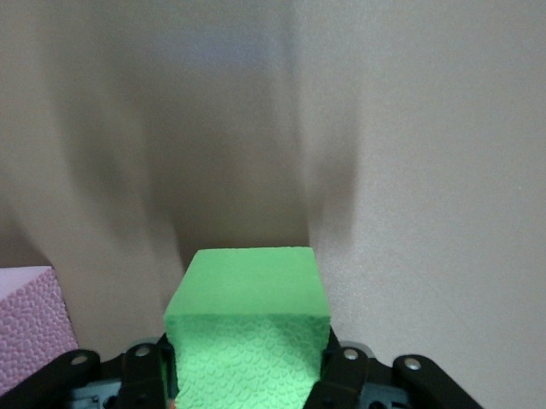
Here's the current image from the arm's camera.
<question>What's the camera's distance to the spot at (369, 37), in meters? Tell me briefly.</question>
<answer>I'd say 0.143 m.</answer>
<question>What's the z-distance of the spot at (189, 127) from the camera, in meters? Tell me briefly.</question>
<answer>Looks like 0.158 m.</answer>
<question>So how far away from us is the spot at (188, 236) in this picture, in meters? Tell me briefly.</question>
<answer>0.176 m from the camera.</answer>
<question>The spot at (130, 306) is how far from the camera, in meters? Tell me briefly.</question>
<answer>Around 0.192 m.</answer>
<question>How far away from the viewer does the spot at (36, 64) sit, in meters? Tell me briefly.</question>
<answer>That's 0.152 m.</answer>
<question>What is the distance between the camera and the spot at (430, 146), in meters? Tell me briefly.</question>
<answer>The depth is 0.157 m.</answer>
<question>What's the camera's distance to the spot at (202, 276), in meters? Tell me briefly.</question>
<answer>That's 0.139 m.</answer>
